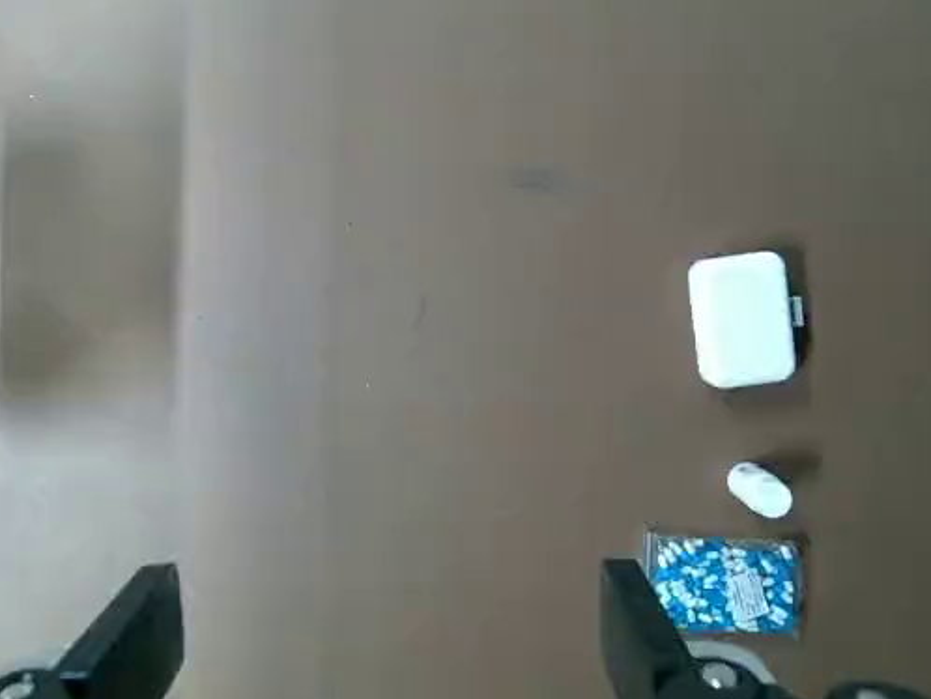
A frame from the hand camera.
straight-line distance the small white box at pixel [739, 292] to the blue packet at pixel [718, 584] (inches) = 10.1
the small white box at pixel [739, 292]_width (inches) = 3.0
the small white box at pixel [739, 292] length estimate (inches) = 4.3
